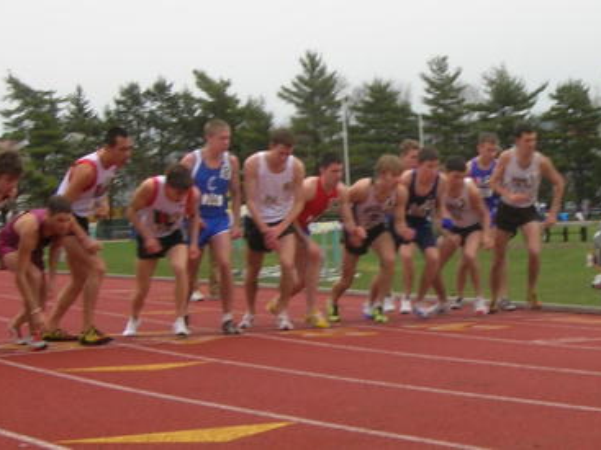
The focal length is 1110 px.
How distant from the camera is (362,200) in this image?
36.0 feet

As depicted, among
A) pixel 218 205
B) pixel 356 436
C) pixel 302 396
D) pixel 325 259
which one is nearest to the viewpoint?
pixel 356 436

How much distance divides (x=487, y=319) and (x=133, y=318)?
11.8 feet

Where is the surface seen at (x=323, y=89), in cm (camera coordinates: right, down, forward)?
(142, -838, 6825)

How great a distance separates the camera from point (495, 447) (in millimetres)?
4834

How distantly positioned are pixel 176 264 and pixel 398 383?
10.4 ft

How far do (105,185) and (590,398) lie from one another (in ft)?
16.0

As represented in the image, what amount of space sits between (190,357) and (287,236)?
233cm

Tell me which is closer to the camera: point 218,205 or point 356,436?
point 356,436

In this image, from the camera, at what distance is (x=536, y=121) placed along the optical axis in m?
69.5

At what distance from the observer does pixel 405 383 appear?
266 inches

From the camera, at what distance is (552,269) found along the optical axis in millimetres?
18192

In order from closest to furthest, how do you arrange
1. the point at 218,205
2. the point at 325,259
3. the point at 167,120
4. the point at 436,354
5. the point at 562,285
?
the point at 436,354, the point at 218,205, the point at 562,285, the point at 325,259, the point at 167,120

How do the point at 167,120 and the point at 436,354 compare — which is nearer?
the point at 436,354

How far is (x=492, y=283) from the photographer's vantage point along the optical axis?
11.9 meters

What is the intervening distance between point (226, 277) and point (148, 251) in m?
0.80

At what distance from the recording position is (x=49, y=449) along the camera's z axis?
196 inches

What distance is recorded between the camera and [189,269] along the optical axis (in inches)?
382

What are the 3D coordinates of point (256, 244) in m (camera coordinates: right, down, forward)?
(-0.41, 0.18, 10.29)

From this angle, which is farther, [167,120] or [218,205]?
[167,120]

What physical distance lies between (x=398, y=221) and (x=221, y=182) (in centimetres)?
198

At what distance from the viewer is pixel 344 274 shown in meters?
11.1

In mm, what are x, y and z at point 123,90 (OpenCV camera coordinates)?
(-11281, -8580, 71322)
